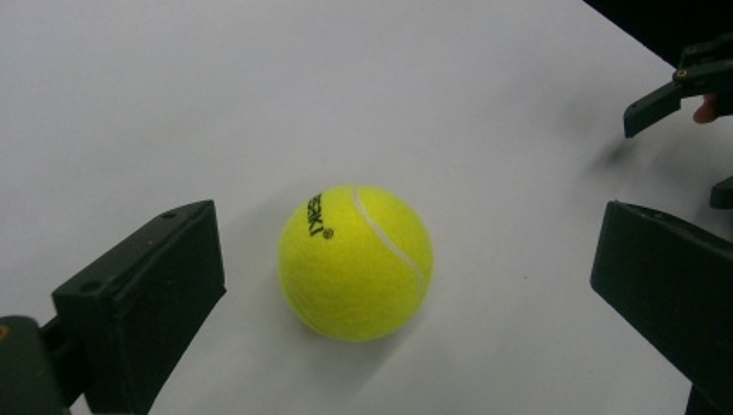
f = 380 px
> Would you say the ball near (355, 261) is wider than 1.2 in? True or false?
True.
